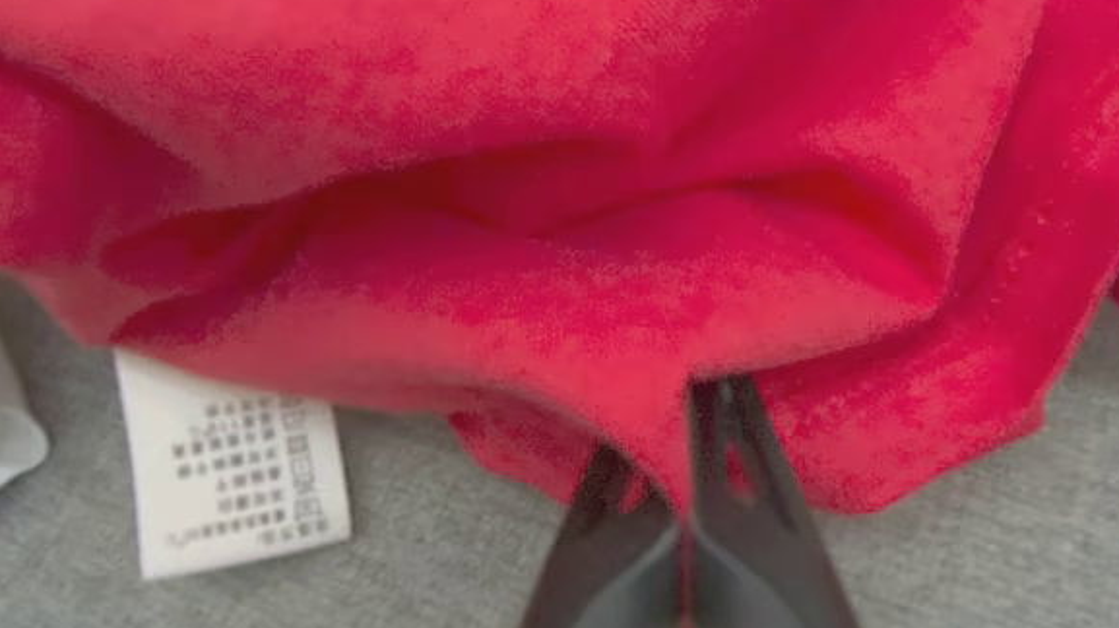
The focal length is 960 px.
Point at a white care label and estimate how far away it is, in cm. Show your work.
Pixel: (231, 485)
Opposite edges: (131, 467), (337, 442)
Size in the image = sqrt((337 - 131)^2 + (467 - 442)^2) = 208 px
Physical size ≈ 2.6 cm
Depth = focal length * physical size / size in the image = 960 * 2.6 / 208 = 12.0 cm
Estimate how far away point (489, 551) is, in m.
0.131
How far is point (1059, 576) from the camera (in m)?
0.121
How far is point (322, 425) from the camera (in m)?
0.129
